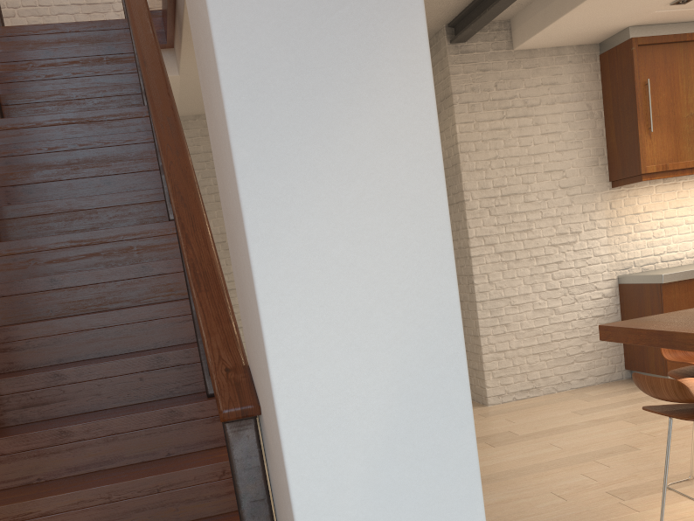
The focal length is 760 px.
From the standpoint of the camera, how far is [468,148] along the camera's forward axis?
6.33 meters

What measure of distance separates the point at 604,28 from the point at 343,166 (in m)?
5.15

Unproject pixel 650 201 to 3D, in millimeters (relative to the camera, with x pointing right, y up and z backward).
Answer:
(2623, 500, -6707)

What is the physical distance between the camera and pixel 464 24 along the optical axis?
20.1 ft

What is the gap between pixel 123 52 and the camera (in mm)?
5565

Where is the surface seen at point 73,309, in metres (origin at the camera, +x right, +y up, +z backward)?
(-1.24, -0.22, -3.51)

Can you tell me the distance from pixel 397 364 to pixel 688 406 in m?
1.84

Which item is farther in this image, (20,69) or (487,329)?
(487,329)

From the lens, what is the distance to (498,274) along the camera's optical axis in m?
6.36

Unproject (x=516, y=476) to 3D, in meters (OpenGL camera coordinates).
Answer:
(0.99, -1.25, -4.27)

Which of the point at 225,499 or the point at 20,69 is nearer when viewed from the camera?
the point at 225,499

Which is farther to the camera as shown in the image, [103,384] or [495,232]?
[495,232]

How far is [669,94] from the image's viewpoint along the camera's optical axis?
628 centimetres

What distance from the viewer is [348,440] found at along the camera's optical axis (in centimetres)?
164

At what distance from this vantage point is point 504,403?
250 inches

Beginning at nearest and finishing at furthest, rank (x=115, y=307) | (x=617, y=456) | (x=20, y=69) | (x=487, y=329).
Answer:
(x=115, y=307) → (x=617, y=456) → (x=20, y=69) → (x=487, y=329)

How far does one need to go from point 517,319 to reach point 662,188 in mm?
1742

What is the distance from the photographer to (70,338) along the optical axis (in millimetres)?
3268

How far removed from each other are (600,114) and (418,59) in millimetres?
5336

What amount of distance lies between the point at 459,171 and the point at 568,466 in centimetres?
280

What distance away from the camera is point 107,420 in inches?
111

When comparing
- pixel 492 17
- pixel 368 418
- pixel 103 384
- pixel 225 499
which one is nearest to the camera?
pixel 368 418

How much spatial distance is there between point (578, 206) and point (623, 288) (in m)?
0.81
